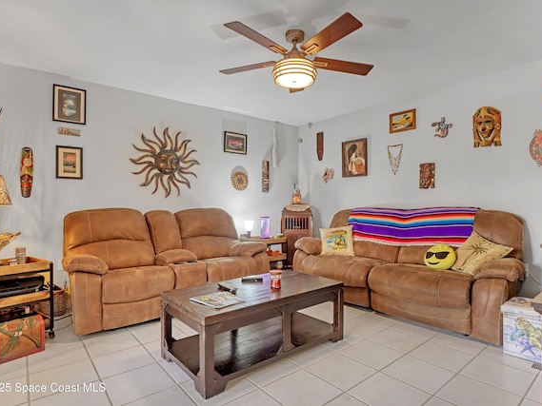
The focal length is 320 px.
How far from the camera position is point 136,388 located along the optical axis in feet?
6.53

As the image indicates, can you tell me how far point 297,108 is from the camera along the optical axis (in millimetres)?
4615

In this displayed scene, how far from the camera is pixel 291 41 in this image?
2.53m

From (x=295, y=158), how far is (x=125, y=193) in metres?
2.84

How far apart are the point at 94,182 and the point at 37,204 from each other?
1.88 ft

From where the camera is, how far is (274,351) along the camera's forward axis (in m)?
2.22

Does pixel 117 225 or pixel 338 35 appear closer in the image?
pixel 338 35

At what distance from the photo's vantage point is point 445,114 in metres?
3.72

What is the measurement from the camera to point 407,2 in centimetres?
212

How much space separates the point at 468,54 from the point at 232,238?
10.6ft

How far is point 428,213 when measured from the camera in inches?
141

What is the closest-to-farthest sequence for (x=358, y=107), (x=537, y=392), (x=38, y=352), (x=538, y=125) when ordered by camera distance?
1. (x=537, y=392)
2. (x=38, y=352)
3. (x=538, y=125)
4. (x=358, y=107)

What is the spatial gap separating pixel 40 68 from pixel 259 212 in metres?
3.18

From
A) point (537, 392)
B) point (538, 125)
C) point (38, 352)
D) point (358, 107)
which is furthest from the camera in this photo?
point (358, 107)

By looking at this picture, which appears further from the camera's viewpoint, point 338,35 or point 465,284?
point 465,284

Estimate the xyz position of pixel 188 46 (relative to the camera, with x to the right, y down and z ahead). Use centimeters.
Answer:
(-70, -133, 278)

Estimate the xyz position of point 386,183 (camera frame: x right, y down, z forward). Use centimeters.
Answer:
(156, -27, 433)

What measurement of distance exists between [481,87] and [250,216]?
3.38 meters

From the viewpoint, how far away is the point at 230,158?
4.79m

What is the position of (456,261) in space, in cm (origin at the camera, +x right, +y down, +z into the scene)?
(177, 56, 304)

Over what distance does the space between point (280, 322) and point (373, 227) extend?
1.86 m

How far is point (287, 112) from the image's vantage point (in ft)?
15.7

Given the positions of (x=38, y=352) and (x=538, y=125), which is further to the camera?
(x=538, y=125)
